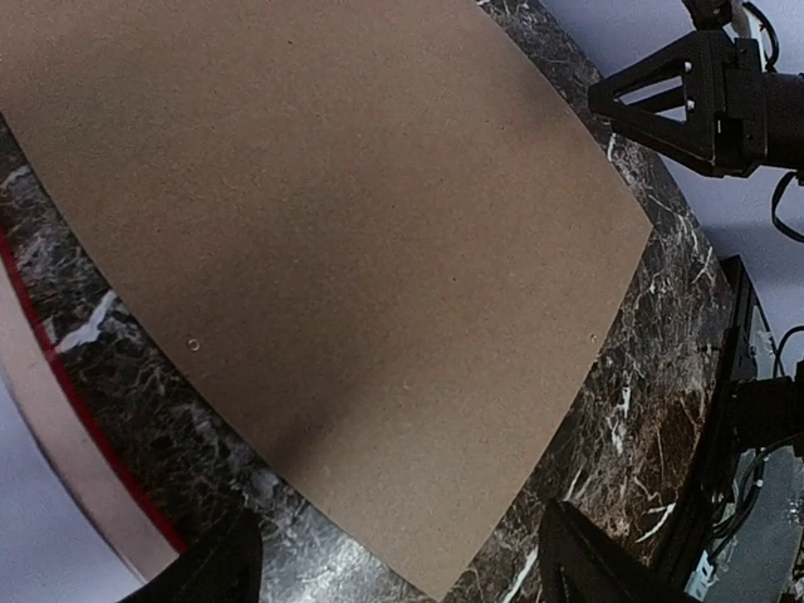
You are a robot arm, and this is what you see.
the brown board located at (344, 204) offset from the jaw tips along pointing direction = 12.2cm.
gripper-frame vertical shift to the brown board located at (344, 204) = Up 5.2cm.
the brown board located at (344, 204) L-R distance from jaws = Left 2.3cm.
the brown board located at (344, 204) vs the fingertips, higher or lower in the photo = Higher.
